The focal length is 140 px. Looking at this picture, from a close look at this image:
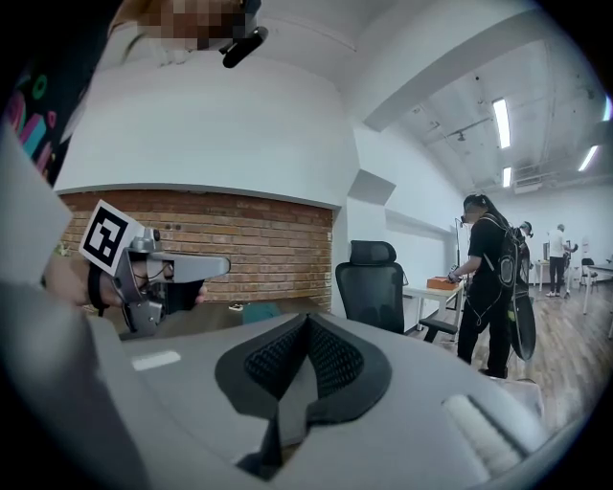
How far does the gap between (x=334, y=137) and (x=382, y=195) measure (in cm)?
63.5

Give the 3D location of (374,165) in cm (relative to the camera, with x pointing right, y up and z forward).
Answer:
(46.7, 56.2, 90.5)

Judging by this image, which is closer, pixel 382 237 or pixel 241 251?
pixel 241 251

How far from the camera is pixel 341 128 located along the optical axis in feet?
3.326

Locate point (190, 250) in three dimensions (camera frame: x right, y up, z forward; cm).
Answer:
(-70.7, -3.9, 71.4)

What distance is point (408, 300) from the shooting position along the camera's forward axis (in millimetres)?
1465

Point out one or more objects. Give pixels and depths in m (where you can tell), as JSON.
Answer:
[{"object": "person", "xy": [489, 278]}, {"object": "teal box", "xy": [261, 311], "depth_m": 0.544}]

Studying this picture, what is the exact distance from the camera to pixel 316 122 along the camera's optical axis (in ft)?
3.244

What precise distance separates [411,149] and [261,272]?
2586 mm

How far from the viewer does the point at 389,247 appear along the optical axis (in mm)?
919

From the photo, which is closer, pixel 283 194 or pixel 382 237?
pixel 283 194

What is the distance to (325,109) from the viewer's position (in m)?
1.042

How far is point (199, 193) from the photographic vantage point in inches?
29.49

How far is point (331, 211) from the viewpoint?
3.718 ft

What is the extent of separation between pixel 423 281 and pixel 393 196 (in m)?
1.441

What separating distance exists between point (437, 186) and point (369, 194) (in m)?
2.163

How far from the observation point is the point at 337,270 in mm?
833

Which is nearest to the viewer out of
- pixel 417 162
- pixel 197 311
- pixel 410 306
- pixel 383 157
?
pixel 197 311
